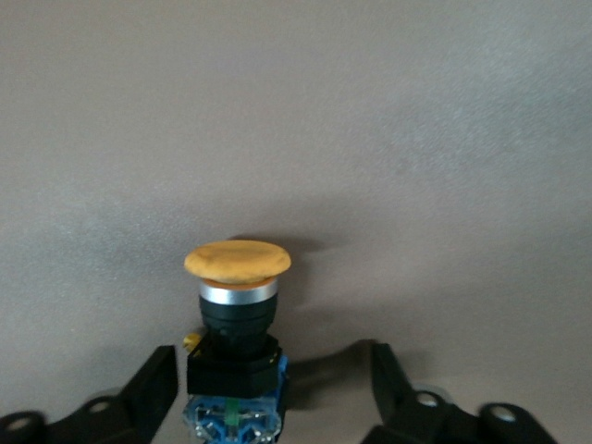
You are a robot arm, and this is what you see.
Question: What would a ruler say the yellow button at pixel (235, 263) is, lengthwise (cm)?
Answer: Maybe 3.9 centimeters.

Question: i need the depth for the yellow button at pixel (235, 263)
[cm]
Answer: Roughly 12.6 centimeters from the viewpoint.

